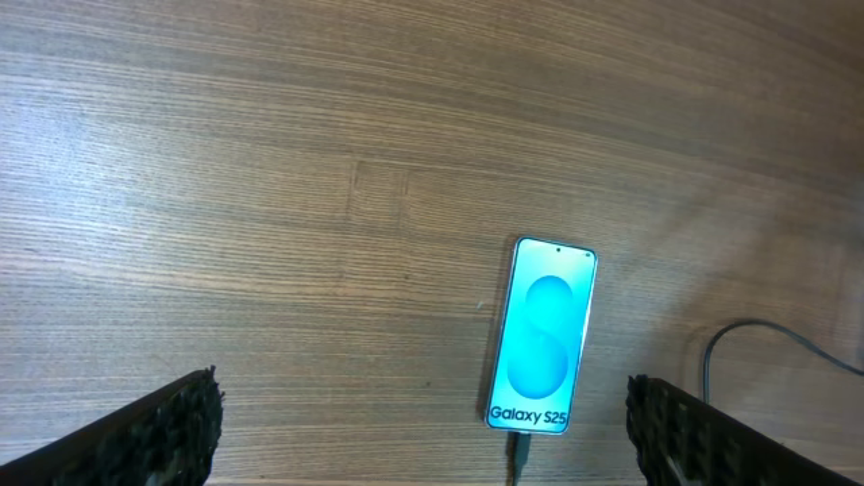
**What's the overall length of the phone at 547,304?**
5.7 inches

